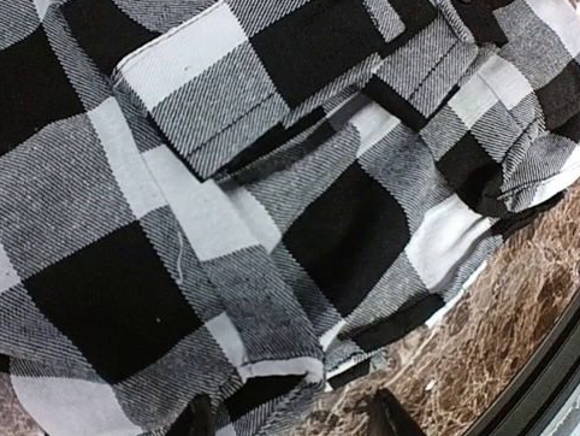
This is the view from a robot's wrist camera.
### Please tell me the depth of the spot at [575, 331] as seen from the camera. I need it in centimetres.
19.1 cm.

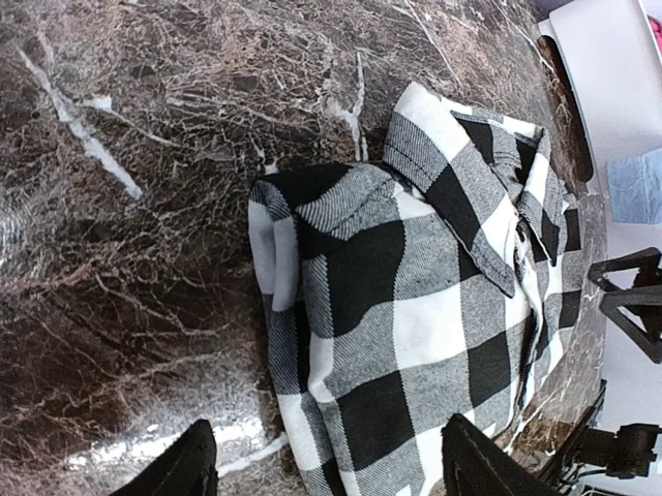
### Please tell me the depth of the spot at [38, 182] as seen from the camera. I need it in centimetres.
9.9 cm.

